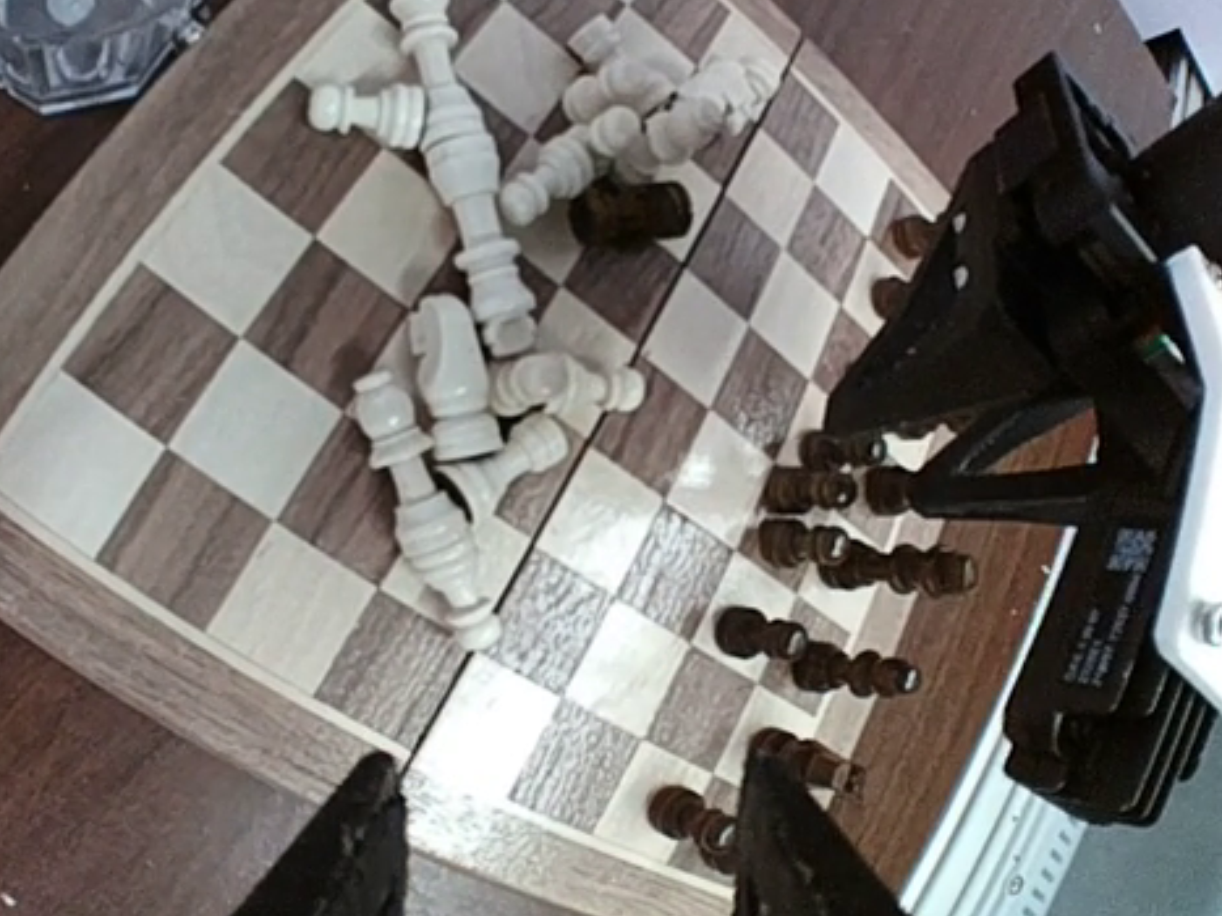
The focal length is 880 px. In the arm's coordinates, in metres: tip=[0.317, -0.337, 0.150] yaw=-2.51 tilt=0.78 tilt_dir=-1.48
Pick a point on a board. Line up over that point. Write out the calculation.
Board: at (126, 459)
Going straight down, the gripper lands at: (348, 660)
Gap right in the image ≈ -0.053 m
Gap up in the image ≈ 0.044 m
Image right, in the arm's axes = (cos(yaw), sin(yaw)) = (cos(-2.51), sin(-2.51)) = (-0.807, -0.590)
Image up, in the arm's axes = (-sin(yaw), cos(yaw)) = (0.590, -0.807)
Move = gap right · image right + gap up · image up = -0.053 · (-0.807, -0.590) + 0.044 · (0.590, -0.807) = (0.069, -0.004) m
New position = tip + move = (0.317, -0.337) + (0.069, -0.004) = (0.386, -0.341) m
Length of the move = √(0.069² + (-0.004)²) = 0.069 m
Lined up before the move (within 0.02 m)? 0.069 ≥ 0.02, so no
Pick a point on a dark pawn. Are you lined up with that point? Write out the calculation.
Dark pawn: at (613, 215)
Going straight down, the gripper lands at: (348, 660)
Gap right in the image ≈ 0.062 m
Gap up in the image ≈ 0.115 m
Image right, in the arm's axes = (cos(yaw), sin(yaw)) = (cos(-2.51), sin(-2.51)) = (-0.807, -0.590)
Image up, in the arm's axes = (-sin(yaw), cos(yaw)) = (0.590, -0.807)
Move = gap right · image right + gap up · image up = 0.062 · (-0.807, -0.590) + 0.115 · (0.590, -0.807) = (0.018, -0.129) m
New position = tip + move = (0.317, -0.337) + (0.018, -0.129) = (0.335, -0.466) m
Length of the move = √(0.018² + (-0.129)²) = 0.130 m
Lined up (within 0.02 m)? 0.130 ≥ 0.02, so no
